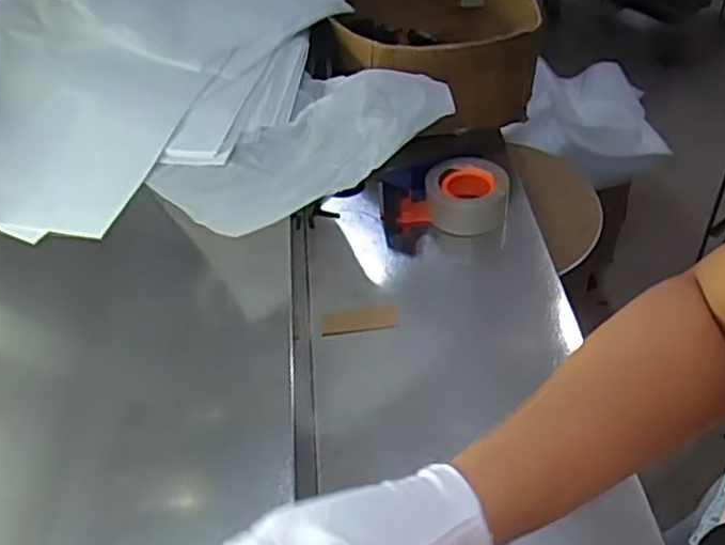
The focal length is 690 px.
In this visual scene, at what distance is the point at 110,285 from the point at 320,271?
38.8 centimetres

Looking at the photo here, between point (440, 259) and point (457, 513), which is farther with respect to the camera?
point (440, 259)

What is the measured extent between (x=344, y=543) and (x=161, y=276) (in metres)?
0.92

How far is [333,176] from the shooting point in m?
0.71

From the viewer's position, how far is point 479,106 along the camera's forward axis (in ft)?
3.34

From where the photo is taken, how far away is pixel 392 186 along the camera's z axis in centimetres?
87.0

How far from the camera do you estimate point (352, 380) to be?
0.75 metres

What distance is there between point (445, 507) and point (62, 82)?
0.84 meters

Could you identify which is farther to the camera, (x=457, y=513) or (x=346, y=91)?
(x=346, y=91)

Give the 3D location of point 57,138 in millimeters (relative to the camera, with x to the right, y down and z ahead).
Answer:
(-348, -155, 859)

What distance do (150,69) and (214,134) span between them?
0.19 metres

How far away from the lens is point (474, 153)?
949 mm

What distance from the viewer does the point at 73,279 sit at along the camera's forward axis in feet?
3.60

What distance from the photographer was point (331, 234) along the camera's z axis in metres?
0.94

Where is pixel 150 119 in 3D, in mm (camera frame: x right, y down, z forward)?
(-249, -183, 872)

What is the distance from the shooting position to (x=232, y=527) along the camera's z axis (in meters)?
1.07

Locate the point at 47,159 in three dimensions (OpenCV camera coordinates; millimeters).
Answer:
(-349, -126, 836)

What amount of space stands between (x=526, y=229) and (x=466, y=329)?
0.17m

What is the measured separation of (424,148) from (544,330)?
1.220ft

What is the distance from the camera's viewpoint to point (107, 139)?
855 millimetres

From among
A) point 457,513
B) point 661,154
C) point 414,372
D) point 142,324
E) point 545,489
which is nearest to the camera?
point 457,513

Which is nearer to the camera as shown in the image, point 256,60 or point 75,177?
point 75,177

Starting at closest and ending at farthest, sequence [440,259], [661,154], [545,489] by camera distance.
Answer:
[545,489], [440,259], [661,154]
